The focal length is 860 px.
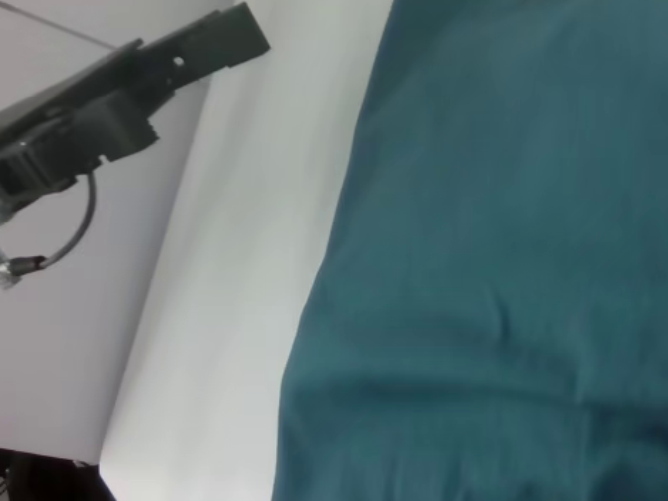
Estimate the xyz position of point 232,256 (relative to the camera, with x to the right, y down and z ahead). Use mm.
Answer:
(-74, 5, 640)

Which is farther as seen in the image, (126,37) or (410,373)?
(126,37)

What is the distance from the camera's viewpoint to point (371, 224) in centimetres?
35.2

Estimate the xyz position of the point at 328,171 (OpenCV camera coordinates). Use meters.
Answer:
(-0.003, -0.047, 0.517)

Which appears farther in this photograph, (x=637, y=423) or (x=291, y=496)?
(x=291, y=496)

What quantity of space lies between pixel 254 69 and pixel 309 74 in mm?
150

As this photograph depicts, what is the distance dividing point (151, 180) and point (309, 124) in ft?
1.249

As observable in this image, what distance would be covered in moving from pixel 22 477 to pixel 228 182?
4.264ft

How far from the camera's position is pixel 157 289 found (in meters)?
0.832

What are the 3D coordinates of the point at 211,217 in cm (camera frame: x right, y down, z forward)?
(-10.2, -2.8, 72.6)

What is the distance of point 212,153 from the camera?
0.783 meters

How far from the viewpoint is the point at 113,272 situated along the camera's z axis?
89.6 cm

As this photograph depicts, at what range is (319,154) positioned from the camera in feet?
1.773

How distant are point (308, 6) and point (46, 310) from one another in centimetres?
40.9

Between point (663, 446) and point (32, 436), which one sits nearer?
point (663, 446)

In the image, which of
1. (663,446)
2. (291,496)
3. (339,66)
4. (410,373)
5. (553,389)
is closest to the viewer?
(663,446)

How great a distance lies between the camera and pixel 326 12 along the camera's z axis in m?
0.608

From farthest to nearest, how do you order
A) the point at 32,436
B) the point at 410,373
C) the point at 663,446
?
1. the point at 32,436
2. the point at 410,373
3. the point at 663,446

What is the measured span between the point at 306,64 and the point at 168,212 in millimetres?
355

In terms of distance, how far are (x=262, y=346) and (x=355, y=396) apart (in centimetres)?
21.0

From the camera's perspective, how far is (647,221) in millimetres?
224

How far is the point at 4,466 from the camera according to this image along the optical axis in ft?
5.785

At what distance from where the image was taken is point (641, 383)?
215 mm
